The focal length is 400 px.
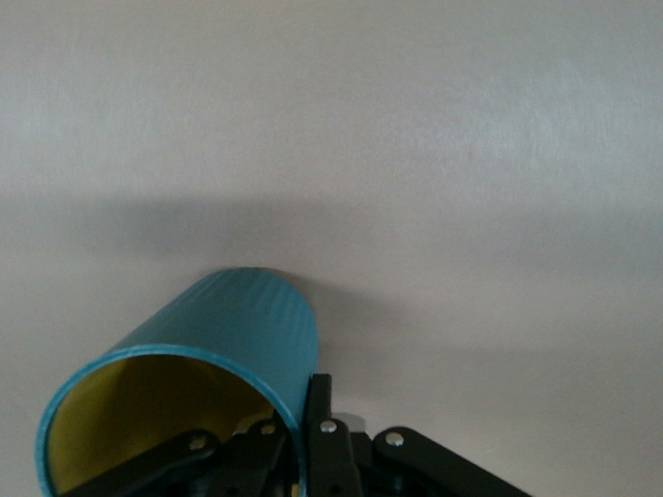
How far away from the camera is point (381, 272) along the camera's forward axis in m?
0.198

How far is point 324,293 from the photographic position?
20.1cm

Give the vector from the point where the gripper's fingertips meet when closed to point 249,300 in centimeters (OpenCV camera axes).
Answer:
(-2.2, -4.0, -1.0)

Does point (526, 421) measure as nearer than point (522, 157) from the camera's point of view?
No

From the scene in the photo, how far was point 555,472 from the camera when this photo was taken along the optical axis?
0.698 ft

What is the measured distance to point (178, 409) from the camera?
0.178 meters

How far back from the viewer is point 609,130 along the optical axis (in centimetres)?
18.1

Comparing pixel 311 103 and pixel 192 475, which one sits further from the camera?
pixel 311 103

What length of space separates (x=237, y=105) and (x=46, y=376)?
0.175 meters

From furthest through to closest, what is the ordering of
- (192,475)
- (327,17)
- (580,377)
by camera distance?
(580,377) → (327,17) → (192,475)

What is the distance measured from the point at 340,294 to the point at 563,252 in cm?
11.0

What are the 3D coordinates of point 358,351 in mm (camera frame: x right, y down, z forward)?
(13, 52, 206)

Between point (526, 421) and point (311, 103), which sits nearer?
point (311, 103)

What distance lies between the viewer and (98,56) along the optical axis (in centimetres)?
18.2

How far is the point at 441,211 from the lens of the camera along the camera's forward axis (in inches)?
7.53

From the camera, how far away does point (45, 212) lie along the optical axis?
195 millimetres

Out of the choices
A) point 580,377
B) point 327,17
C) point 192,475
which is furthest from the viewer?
point 580,377

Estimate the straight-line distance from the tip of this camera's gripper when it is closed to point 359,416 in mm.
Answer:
61

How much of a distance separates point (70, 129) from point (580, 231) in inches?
9.72

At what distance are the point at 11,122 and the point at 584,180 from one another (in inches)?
10.66

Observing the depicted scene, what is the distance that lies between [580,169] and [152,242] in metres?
0.209

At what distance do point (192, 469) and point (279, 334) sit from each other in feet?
0.170

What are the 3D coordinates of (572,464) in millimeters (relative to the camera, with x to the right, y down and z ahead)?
(127, 114, 211)

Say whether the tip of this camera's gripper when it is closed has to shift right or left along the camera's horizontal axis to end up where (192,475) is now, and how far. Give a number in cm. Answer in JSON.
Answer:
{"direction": "left", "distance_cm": 2.6}

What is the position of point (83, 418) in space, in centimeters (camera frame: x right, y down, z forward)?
(-8.4, 5.7, 13.4)

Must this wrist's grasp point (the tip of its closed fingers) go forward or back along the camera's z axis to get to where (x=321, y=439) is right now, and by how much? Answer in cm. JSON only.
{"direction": "back", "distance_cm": 5.3}

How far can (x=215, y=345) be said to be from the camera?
0.115 metres
